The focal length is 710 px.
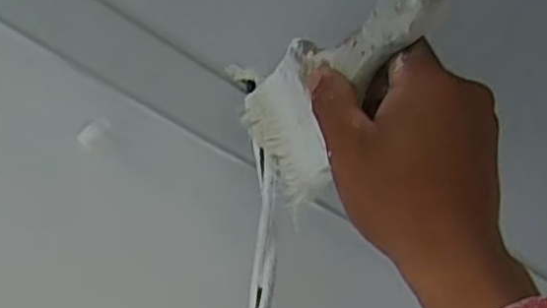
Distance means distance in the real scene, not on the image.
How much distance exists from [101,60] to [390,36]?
211 millimetres

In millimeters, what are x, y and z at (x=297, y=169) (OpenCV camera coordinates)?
(14, 9, 421)

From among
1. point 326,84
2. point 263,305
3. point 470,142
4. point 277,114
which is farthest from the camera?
point 277,114

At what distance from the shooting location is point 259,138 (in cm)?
45.4

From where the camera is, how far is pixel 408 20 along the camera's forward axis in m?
0.300

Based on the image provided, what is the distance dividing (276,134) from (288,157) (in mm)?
20

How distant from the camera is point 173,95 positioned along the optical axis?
46.0cm

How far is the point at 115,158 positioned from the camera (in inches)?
17.43

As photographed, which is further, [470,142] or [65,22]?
[65,22]

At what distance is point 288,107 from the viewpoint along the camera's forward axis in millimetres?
416

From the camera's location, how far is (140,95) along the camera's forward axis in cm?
45.2

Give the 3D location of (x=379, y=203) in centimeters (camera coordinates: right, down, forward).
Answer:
(4.8, 2.2, 32.0)

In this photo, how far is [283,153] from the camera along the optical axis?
0.436 m

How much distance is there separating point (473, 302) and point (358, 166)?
78 mm

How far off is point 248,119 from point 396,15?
0.546 feet

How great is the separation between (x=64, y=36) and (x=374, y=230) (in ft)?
0.789

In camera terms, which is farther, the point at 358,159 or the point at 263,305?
the point at 263,305

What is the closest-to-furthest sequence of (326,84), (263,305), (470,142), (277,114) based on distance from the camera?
1. (470,142)
2. (326,84)
3. (263,305)
4. (277,114)

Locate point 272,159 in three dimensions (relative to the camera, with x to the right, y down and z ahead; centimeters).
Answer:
(-0.1, 0.4, 44.4)

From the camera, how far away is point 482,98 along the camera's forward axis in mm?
324

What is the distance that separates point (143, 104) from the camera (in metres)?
0.452

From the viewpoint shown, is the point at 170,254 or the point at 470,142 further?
the point at 170,254
